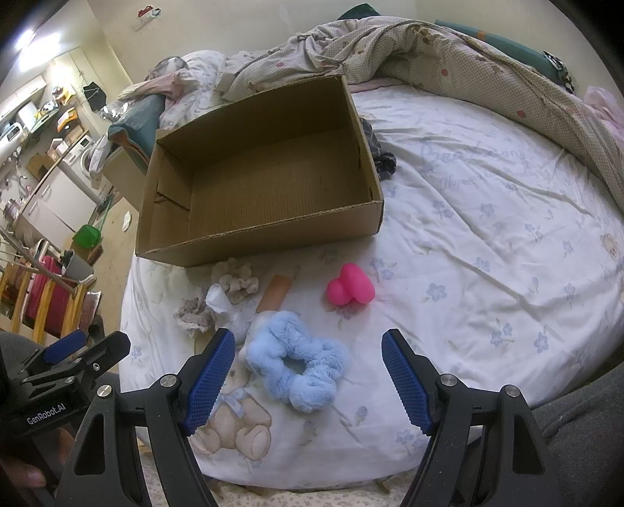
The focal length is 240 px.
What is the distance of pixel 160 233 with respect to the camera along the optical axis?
28.2cm

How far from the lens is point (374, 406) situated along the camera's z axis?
18.9 centimetres

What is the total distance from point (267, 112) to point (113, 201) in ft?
8.34

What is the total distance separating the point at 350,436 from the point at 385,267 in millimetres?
184

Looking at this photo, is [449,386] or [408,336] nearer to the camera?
[449,386]

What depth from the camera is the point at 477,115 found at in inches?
14.67

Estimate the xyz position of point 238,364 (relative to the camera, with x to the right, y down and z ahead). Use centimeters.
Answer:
(-7.7, 10.1, 23.8)

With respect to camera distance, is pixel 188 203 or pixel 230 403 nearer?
pixel 230 403

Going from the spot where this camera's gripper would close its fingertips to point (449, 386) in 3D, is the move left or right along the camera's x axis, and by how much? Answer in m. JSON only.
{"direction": "right", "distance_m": 0.048}

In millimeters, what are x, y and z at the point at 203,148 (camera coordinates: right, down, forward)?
(-165, -189, 311)

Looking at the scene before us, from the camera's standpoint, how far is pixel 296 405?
17.9cm

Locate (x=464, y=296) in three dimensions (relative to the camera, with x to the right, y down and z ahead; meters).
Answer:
(0.164, 0.028, 0.217)

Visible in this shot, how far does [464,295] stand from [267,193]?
0.28 metres

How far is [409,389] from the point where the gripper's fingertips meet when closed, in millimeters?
64

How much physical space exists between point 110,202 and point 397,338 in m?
2.85

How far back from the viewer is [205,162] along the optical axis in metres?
0.35

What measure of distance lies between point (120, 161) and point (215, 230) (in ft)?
2.58

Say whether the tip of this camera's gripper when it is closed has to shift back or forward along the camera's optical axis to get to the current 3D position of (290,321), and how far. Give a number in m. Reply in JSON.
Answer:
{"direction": "forward", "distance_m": 0.082}

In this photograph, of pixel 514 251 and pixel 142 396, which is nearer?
pixel 142 396

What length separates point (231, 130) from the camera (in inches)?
11.36

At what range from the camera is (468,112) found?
38.3cm

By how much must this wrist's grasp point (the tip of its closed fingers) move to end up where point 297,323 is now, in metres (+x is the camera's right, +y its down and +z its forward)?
(-0.013, 0.012, 0.086)

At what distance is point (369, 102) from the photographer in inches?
18.52

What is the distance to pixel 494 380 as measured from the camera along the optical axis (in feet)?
0.54

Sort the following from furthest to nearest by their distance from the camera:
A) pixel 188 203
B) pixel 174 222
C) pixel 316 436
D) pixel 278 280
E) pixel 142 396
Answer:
pixel 188 203 → pixel 174 222 → pixel 278 280 → pixel 316 436 → pixel 142 396

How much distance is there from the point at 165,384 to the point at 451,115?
62.2cm

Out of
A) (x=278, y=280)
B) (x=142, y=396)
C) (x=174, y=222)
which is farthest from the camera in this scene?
(x=174, y=222)
